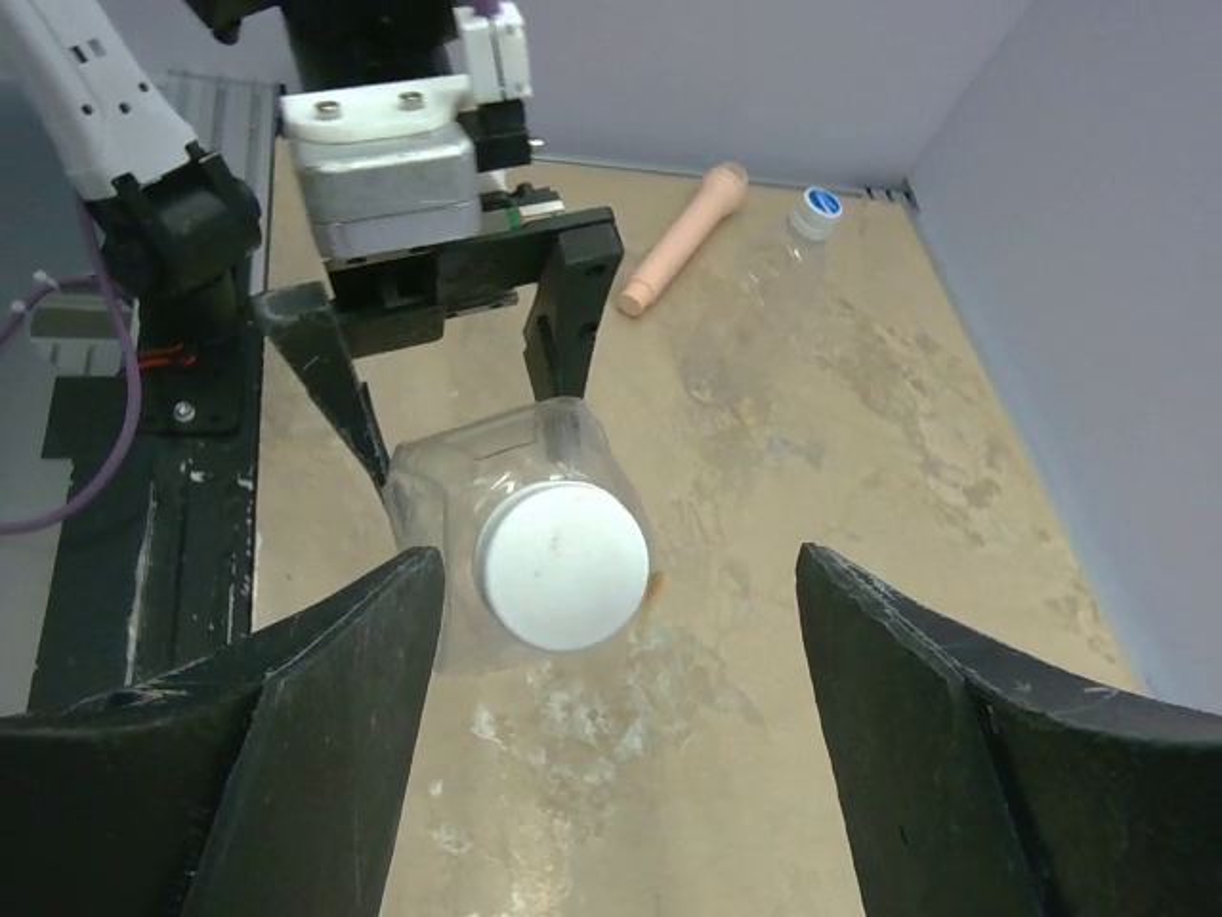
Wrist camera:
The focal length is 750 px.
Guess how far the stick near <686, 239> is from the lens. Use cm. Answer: 72.8
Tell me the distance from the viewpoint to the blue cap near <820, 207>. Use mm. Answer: 511
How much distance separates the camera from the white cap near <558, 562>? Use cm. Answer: 17.1
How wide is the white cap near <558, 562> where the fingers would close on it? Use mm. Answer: 40
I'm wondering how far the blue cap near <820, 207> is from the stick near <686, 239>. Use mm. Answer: 233
